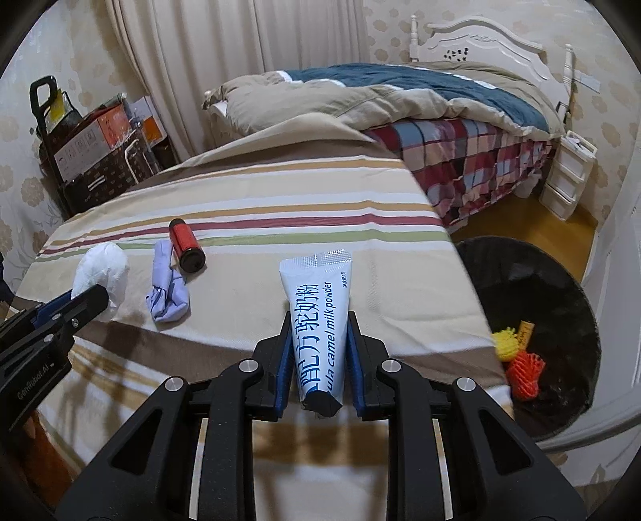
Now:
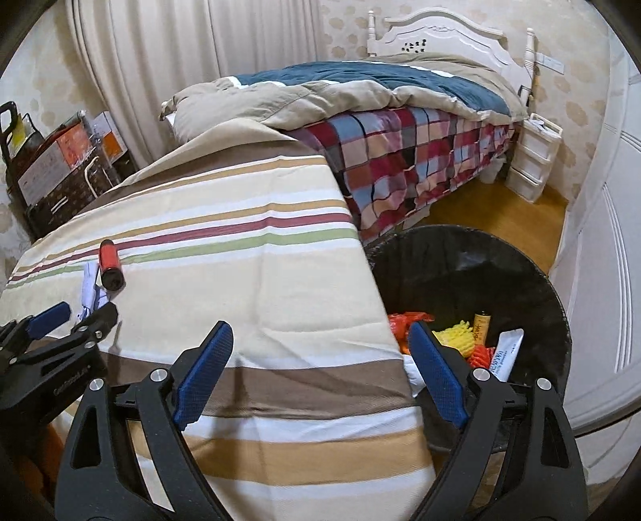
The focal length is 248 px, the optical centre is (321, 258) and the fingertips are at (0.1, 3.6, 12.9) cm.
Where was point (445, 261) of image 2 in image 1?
[499, 271]
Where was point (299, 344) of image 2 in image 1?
[419, 332]
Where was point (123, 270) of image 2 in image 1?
[204, 252]
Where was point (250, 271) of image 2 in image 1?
[361, 263]
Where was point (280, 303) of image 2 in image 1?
[396, 295]
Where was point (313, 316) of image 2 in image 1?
[427, 308]
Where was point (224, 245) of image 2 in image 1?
[325, 236]
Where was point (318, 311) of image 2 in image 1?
[430, 304]
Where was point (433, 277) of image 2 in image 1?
[488, 284]
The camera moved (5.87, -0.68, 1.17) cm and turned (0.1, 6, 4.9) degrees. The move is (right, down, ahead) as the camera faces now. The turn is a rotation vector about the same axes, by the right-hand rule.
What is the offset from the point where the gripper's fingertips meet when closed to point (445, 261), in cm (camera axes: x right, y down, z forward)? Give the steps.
In image 1: (499, 271)
Lens distortion: too large to triangulate
Depth by eye ~ 29.2 cm
Right of the camera ~ 16.1 cm
Down from the camera ~ 0.4 cm
Offset = (right, down, depth) - fingertips = (16.1, 0.4, 29.2) - (0.1, 3.6, 12.9) = (16.0, -3.2, 16.3) cm
Between the fingers? no
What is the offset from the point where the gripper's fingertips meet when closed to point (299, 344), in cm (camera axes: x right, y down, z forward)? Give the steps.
In image 1: (419, 332)
Lens distortion: too large to triangulate
Depth by eye ~ 12.8 cm
Right of the camera ~ -1.2 cm
Down from the camera ~ 4.6 cm
Offset = (right, down, depth) - fingertips = (-1.2, 4.6, 12.8) - (0.1, 3.6, 12.9) = (-1.3, 1.0, -0.1) cm
Between the fingers? yes
